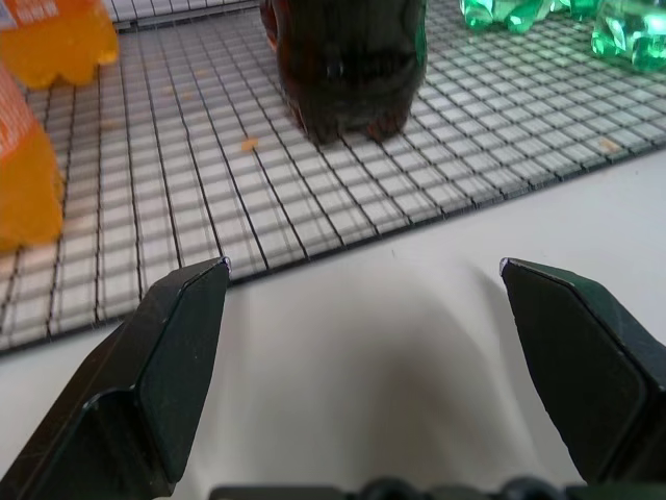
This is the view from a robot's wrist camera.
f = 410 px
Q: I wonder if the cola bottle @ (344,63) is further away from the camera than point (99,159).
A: no
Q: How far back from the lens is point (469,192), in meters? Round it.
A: 0.16 meters
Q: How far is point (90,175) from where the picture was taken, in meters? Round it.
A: 0.17 meters
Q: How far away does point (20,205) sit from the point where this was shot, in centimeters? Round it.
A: 12 centimeters
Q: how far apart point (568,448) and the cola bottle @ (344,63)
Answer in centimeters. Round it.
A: 14 centimeters
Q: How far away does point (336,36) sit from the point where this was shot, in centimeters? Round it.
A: 15 centimeters
